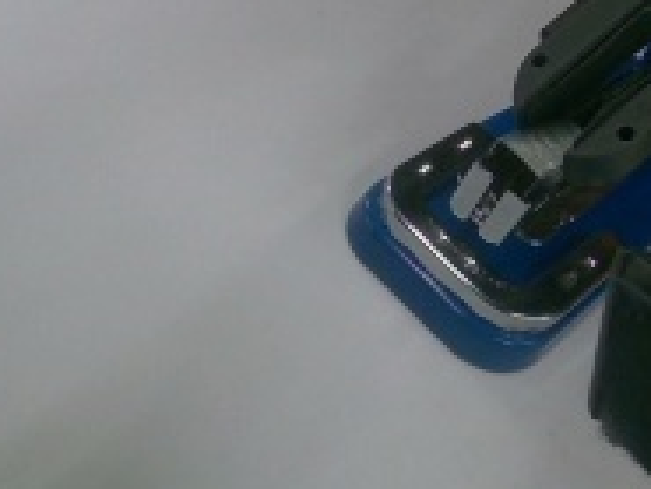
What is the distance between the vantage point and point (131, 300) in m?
0.17

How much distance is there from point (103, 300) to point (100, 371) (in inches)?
0.71

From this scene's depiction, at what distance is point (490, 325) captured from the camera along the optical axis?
18.6 centimetres

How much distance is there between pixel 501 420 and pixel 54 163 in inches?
4.95

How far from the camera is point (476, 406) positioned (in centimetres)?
18.4

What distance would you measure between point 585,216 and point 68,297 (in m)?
0.13

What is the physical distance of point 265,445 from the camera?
0.534 ft

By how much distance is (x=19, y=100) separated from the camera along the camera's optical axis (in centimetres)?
20.1

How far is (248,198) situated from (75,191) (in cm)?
4.5

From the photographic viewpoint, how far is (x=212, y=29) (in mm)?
240

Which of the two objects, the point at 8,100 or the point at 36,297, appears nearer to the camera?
the point at 36,297

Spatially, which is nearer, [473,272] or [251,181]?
[473,272]

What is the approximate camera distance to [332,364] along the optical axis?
17.9 cm

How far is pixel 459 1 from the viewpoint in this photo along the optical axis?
11.26 inches

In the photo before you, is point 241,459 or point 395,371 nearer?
point 241,459

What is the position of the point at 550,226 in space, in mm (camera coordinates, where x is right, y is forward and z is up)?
(50, 185, 4)

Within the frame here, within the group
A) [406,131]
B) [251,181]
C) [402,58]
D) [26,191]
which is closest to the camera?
[26,191]

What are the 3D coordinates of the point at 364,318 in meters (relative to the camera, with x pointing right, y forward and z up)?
(0.009, 0.190, -0.018)

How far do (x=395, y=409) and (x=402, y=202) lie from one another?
0.164 feet

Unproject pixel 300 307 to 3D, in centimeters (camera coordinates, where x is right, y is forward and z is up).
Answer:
(-0.7, 18.6, -1.5)

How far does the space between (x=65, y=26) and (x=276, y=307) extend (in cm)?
11.2

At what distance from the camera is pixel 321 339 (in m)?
0.18

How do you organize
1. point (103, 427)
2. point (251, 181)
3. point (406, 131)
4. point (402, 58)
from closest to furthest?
1. point (103, 427)
2. point (251, 181)
3. point (406, 131)
4. point (402, 58)
